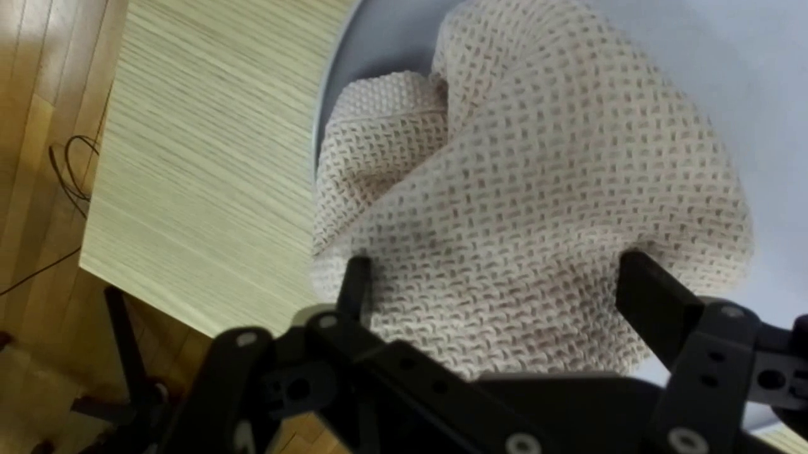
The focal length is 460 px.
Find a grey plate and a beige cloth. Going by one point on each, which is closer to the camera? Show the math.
Grey plate: at (388, 36), depth ≈ 18.8 cm
Beige cloth: at (517, 166), depth ≈ 14.0 cm
Compare the depths: 14.0 < 18.8
Answer: beige cloth
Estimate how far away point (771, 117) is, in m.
0.177
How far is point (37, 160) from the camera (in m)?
1.150
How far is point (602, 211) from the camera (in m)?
0.148
